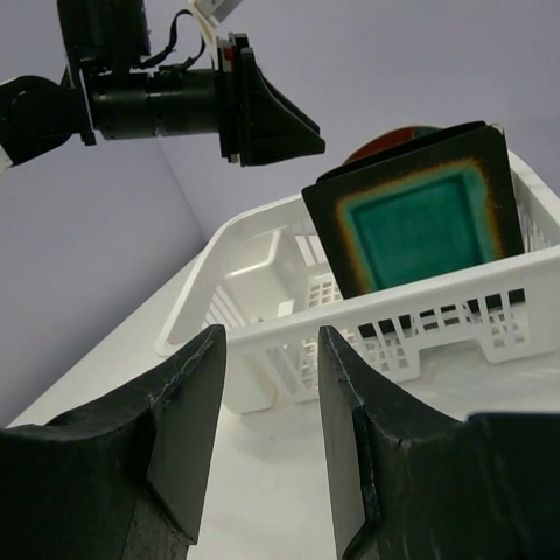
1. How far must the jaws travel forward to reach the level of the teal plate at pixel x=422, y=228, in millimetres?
Around 285mm to go.
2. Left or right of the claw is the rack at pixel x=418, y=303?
Pretty sure it's right.
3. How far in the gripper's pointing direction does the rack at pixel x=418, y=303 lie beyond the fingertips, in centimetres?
16.2cm forward.
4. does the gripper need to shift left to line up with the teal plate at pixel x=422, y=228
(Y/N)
N.
